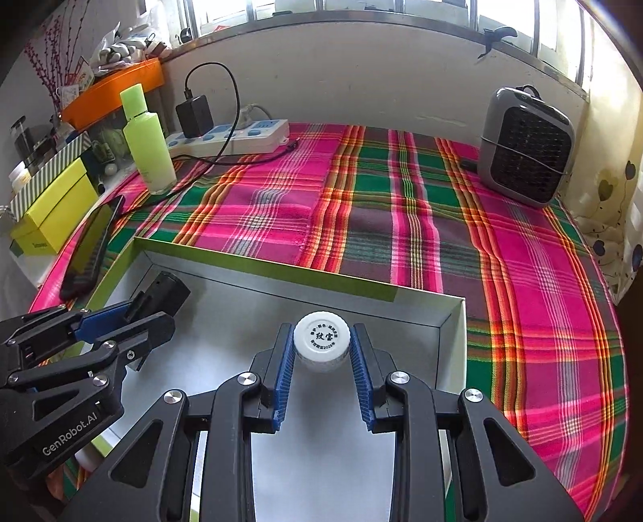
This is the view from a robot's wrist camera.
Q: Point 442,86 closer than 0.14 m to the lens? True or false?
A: false
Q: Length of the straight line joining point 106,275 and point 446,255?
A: approx. 0.267 m
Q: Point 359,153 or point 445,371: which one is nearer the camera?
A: point 445,371
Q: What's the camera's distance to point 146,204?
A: approx. 0.255 m
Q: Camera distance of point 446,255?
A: approx. 0.176 m
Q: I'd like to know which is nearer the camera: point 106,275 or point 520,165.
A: point 106,275
